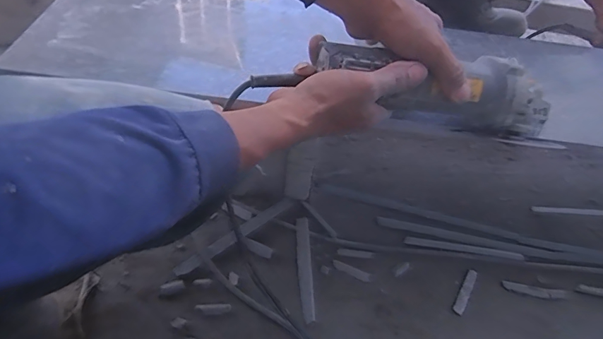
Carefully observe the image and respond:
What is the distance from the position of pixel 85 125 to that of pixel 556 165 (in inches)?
33.27

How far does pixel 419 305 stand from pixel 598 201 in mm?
431

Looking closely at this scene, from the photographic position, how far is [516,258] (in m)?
0.673

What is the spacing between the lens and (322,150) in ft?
2.592

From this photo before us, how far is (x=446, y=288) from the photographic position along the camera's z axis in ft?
2.035

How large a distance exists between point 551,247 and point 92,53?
753 mm

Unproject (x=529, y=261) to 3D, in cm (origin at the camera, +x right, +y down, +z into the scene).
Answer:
(37.0, 15.0, 67.1)

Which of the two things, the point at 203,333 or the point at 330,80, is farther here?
the point at 203,333

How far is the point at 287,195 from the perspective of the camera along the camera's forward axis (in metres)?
0.668

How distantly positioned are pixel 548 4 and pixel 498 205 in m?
0.983

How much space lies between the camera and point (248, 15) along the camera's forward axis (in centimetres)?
60.5

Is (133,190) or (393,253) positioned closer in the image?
(133,190)

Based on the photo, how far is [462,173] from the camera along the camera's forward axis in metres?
0.774

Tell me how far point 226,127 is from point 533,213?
64.6cm

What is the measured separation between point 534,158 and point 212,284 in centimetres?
66.0

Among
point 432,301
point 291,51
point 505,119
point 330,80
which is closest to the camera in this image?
point 330,80

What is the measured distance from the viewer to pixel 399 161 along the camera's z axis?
779 mm

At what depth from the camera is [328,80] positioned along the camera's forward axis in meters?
0.360

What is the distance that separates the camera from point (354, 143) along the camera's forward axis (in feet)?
2.642

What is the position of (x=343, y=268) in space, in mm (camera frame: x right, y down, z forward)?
(64, 151, 631)

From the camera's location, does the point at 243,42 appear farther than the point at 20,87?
Yes

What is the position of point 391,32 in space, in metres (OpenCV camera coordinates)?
(0.084, -0.128, 0.386)

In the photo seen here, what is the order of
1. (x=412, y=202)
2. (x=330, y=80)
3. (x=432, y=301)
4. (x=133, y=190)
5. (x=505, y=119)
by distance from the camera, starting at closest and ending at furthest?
1. (x=133, y=190)
2. (x=330, y=80)
3. (x=505, y=119)
4. (x=432, y=301)
5. (x=412, y=202)
